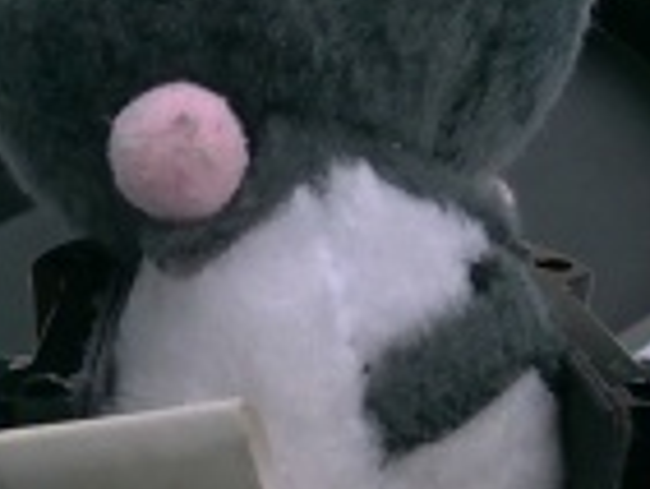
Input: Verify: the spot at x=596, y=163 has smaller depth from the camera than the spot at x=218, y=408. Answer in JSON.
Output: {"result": false}
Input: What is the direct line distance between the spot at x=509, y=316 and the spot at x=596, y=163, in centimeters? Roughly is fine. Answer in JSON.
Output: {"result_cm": 26}
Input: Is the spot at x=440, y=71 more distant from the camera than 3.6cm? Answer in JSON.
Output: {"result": true}
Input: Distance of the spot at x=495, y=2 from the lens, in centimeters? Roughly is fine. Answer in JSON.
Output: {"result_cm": 7}
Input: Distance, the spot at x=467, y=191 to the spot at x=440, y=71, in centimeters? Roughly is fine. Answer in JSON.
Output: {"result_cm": 1}
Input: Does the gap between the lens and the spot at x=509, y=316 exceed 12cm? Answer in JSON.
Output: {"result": false}
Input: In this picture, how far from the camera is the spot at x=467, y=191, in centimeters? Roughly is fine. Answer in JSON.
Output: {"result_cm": 8}
